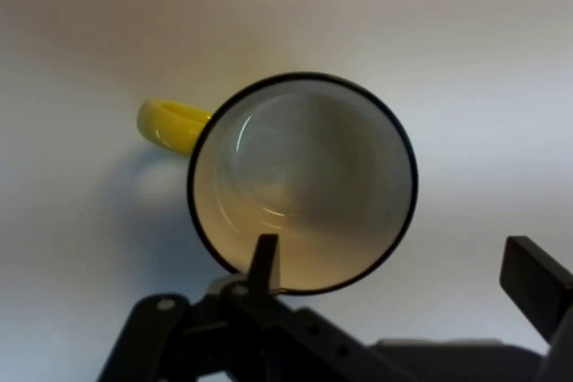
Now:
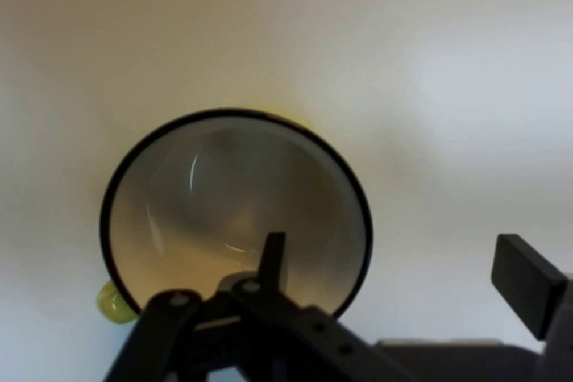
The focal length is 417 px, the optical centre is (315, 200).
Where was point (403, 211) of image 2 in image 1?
out of view
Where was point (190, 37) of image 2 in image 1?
[449, 259]
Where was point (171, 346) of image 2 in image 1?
on the gripper
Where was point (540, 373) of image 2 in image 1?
on the gripper
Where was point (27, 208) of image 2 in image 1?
out of view
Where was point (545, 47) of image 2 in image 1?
out of view
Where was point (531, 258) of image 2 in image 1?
on the gripper
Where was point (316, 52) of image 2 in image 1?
hidden
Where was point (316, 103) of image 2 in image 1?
hidden
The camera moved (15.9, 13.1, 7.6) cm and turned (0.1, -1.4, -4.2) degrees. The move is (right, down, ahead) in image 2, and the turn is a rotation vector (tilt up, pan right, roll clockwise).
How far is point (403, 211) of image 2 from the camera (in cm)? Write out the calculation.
Match in image 1: out of view, so can't triangulate
Depth: about 24.2 cm
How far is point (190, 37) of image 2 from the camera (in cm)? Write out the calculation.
Match in image 1: (449, 259)
Lens distortion: small
With the camera's turn undone = (449, 259) rotated by (-0.1, 1.4, 4.2) degrees = (456, 270)
Parallax in x = 456 - 190 = 266 px
Pixels from centre = 456 - 315 = 141 px
Depth = (focal length * move right - pixels from centre * move ahead) / parallax = (417 * 15.9 - 141 * 7.6) / 266 = (6630.3 - 1071.6) / 266 = 5558.7 / 266 = 20.9 cm
